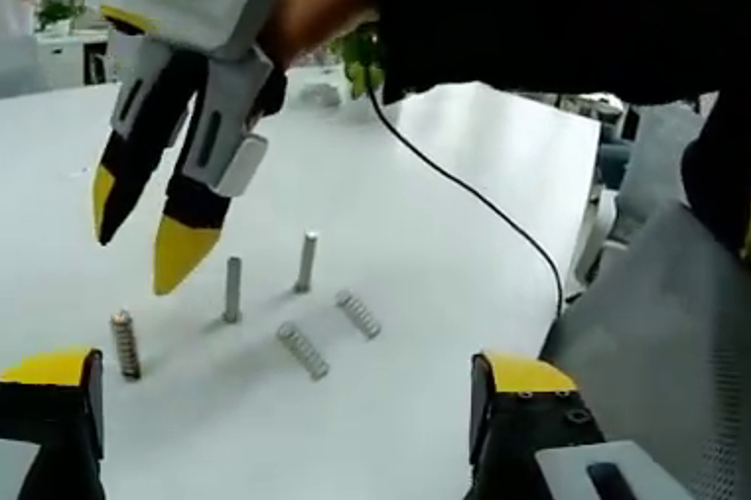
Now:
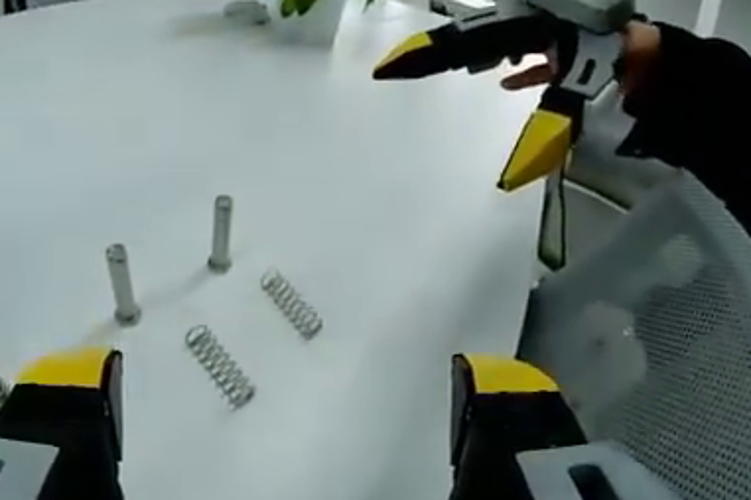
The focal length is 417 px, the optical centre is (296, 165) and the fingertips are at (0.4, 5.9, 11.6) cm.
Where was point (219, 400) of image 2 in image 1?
[301, 376]
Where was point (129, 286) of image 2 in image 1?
[237, 294]
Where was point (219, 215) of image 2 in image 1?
[307, 246]
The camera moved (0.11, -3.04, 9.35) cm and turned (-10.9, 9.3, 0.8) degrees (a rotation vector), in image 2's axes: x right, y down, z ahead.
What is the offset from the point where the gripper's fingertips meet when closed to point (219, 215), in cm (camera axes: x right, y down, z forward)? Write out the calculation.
Match in image 1: (307, 246)
Lens distortion: small
Without the rotation = (307, 246) rotated by (10.9, -9.3, -0.8) degrees = (240, 166)
Parallax in y = 166 - 215 = -49 px
Pixels from centre = 166 - 165 = 1 px
Depth = (focal length * move down - pixels from centre * move ahead) / parallax = (417 * (-3.04) - 1 * 9.35) / (-49) = (-1267.68 - 9.35) / (-49) = -1277.03 / (-49) = 26.1 cm
Right of the camera = (x - centre x) * depth / focal length = (219 - 296) * 26.1 / 417 = -4.8 cm
Down from the camera = (y - centre y) * depth / focal length = (215 - 165) * 26.1 / 417 = 3.1 cm
Offset = (right, down, depth) - fingertips = (-4.8, 3.1, 26.1) - (0.4, 5.9, 11.6) = (-5.2, -2.8, 14.5) cm
Between the fingers? no
